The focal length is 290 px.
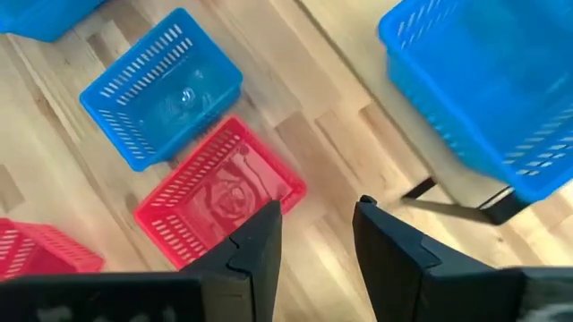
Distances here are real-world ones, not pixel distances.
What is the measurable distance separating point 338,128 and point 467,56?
0.167 m

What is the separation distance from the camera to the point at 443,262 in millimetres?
62

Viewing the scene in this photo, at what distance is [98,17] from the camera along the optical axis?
0.374 m

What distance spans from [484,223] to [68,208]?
17.27 inches

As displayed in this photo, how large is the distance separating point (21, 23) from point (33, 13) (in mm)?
18

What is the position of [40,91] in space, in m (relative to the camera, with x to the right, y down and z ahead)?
(-0.329, -0.092, 0.377)

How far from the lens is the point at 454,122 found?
14.7 centimetres

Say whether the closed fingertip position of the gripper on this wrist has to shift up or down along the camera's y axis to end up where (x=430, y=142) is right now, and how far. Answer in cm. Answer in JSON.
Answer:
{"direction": "up", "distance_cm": 3.1}

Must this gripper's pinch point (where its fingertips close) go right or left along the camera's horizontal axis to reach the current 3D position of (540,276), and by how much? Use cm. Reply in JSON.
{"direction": "right", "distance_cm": 2.1}

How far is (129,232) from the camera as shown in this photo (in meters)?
0.354

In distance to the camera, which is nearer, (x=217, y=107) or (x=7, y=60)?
(x=217, y=107)

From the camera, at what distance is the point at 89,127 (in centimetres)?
36.6

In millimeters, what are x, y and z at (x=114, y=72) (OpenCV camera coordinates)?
(-194, -98, 315)

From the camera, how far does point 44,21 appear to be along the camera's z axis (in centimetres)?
35.3

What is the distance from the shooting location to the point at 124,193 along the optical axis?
1.172 ft

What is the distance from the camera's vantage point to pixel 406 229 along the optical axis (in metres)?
0.079

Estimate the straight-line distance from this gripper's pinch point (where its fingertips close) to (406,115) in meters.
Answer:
0.119

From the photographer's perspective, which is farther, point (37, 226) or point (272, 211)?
point (37, 226)

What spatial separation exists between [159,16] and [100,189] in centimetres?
23.1

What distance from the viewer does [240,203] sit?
347mm

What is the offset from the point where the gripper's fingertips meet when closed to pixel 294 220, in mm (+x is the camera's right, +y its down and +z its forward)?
(-7, 51, 234)

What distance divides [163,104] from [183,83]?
0.036 meters

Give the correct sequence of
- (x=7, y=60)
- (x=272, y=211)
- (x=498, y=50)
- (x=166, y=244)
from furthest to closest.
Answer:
(x=7, y=60) > (x=166, y=244) > (x=498, y=50) > (x=272, y=211)

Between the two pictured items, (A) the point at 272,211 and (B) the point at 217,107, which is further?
(B) the point at 217,107

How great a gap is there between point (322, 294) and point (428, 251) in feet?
0.989

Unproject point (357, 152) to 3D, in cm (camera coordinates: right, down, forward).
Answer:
(7.9, -1.1, 34.3)

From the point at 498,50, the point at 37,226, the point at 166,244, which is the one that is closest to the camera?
the point at 498,50
